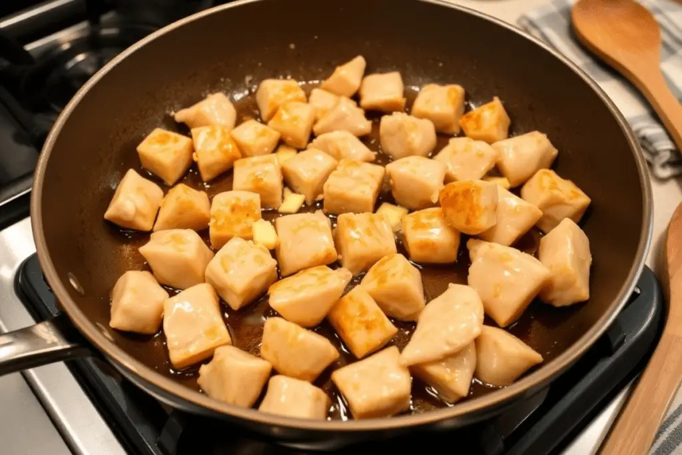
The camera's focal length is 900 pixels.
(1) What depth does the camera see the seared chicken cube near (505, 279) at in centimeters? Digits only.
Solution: 40
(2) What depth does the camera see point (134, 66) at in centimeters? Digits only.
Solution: 47
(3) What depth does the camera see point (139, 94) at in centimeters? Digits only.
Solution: 48
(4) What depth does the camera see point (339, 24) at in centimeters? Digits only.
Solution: 51
